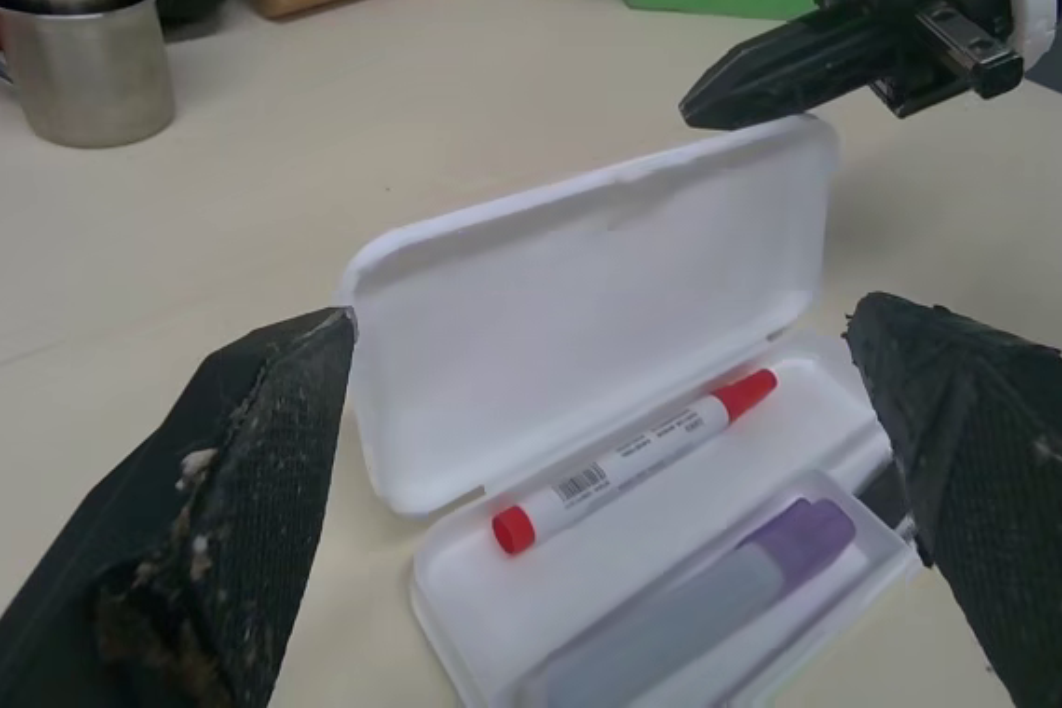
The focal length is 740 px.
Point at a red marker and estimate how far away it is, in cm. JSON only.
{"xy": [558, 507], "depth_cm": 24.1}
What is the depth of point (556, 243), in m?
0.22
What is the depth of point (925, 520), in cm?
8.3
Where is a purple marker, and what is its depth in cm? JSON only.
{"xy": [669, 632], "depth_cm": 21.5}
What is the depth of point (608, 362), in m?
0.26
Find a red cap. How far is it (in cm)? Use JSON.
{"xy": [744, 395], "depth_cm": 27.9}
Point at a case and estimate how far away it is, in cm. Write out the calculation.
Location: (544, 321)
Opposite edges: (566, 184), (681, 573)
Span in pixels = √((681 − 566)² + (573 − 184)²) = 406 px
Physical span ≈ 12.8 cm
Depth = focal length × physical span / span in pixels = 740 × 12.8 / 406 = 23.3 cm
